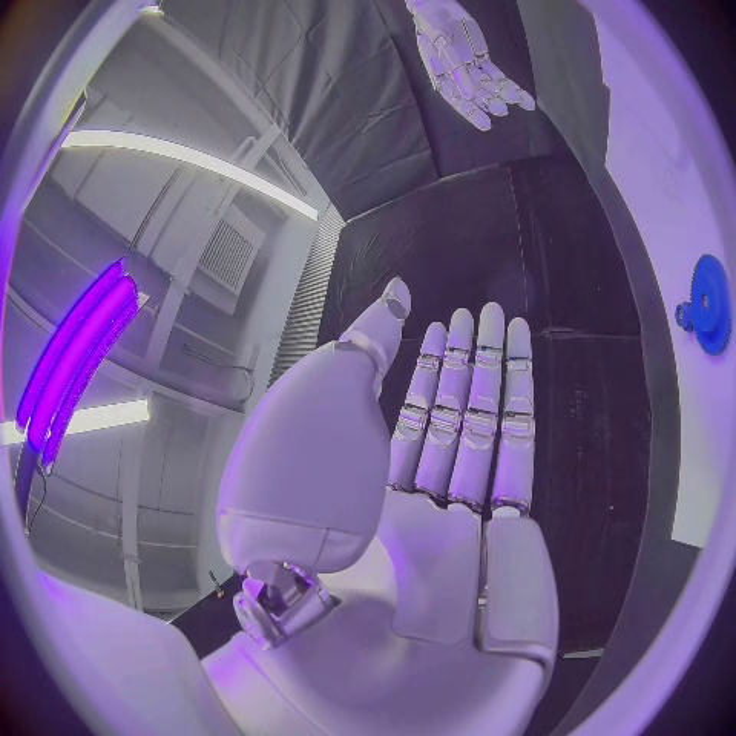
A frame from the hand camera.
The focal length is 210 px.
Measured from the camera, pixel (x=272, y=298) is 173 cm away.
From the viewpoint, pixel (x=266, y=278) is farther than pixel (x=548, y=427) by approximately 145 cm.
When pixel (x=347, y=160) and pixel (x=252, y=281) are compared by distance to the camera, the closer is pixel (x=347, y=160).
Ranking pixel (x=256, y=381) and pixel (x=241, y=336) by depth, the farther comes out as pixel (x=241, y=336).
